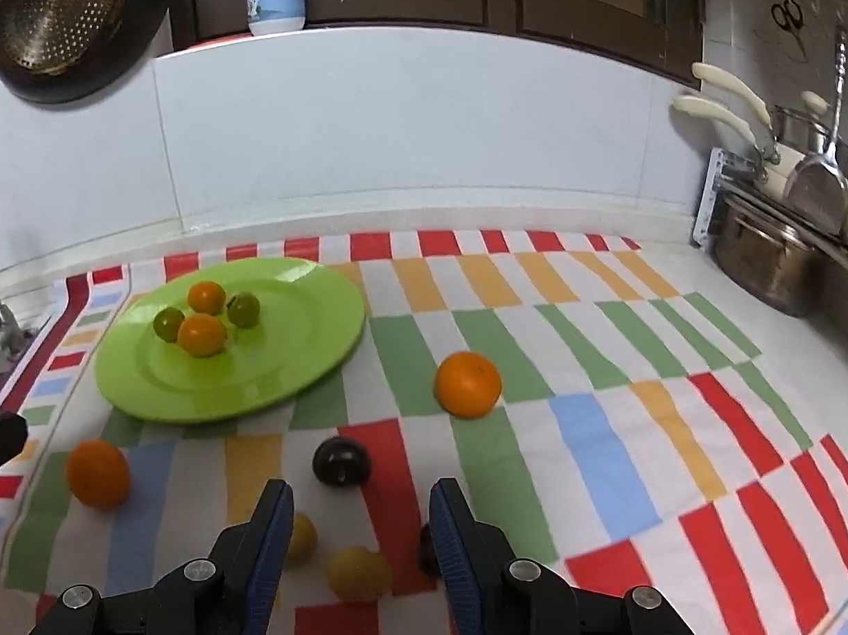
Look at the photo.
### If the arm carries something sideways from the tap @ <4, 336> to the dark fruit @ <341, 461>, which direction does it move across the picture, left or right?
right

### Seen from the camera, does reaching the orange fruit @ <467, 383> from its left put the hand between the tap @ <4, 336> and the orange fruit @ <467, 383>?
yes

